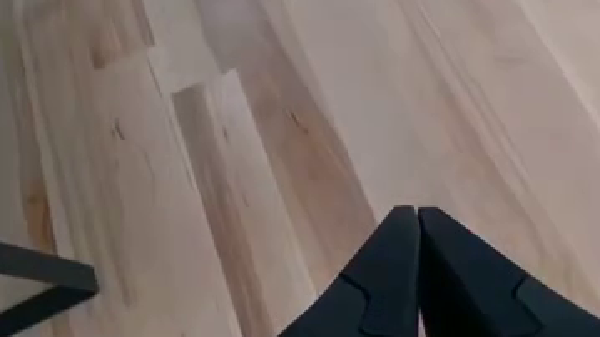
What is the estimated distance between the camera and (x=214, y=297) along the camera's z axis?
1.002ft

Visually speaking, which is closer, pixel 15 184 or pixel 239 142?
pixel 239 142

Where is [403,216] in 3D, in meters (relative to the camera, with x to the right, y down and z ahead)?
(0.019, 0.009, 0.099)

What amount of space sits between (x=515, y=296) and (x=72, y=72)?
363 millimetres

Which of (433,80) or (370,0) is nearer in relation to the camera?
(433,80)

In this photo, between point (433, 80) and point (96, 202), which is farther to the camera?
point (96, 202)

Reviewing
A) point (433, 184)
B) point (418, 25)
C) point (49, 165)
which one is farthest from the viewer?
point (49, 165)

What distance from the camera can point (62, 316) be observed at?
32.2 centimetres

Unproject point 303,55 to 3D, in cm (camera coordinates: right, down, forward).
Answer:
(0.3, -7.1, 33.9)

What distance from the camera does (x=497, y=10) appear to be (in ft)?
1.05

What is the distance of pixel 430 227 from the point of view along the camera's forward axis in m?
0.09

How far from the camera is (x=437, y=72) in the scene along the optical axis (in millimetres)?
316

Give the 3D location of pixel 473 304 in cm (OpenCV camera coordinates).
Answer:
(2.1, 1.7, 6.5)

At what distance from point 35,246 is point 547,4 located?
339 millimetres

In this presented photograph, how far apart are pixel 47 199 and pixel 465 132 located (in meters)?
0.25

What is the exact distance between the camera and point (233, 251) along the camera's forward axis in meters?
0.31

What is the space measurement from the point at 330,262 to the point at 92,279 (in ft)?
0.43

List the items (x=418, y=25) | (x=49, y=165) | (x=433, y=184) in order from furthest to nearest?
(x=49, y=165)
(x=418, y=25)
(x=433, y=184)

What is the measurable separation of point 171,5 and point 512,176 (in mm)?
249

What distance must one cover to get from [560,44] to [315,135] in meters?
0.16

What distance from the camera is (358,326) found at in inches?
2.43

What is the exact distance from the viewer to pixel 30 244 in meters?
0.34

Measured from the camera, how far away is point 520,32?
31.1cm
